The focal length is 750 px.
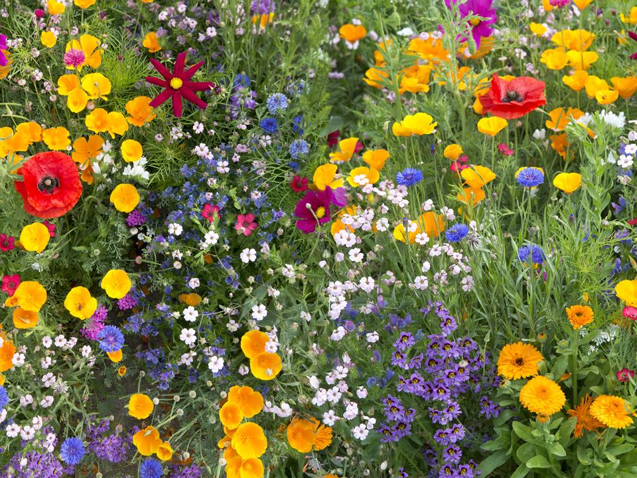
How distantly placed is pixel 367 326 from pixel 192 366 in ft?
1.94

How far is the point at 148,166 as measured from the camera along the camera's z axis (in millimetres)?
2575

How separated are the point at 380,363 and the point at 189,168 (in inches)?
40.1

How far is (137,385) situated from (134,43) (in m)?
1.25

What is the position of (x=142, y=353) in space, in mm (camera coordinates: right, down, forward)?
(-554, 361, 2355)

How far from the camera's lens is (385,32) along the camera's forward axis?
380 cm

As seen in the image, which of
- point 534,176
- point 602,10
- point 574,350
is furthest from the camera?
point 602,10

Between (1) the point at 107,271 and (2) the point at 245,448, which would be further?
(1) the point at 107,271

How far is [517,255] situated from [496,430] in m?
0.48

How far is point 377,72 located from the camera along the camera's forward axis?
3.00 metres

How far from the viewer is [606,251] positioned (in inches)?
84.3

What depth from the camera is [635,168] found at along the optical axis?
2.57 m

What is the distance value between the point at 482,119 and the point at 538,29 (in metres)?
0.69

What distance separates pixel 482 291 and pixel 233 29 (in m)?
1.34

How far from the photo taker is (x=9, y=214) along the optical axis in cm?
228

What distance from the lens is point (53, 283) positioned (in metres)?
2.43

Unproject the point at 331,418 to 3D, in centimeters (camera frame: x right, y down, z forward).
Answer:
(3, 48, 199)

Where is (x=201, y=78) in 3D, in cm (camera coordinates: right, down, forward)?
(-42, -58, 269)

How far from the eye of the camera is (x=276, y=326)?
225 cm

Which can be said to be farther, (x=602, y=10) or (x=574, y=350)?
(x=602, y=10)

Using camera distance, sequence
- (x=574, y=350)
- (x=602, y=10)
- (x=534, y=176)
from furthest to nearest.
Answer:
1. (x=602, y=10)
2. (x=534, y=176)
3. (x=574, y=350)

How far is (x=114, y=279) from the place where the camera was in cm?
226

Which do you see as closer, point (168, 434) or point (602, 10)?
point (168, 434)
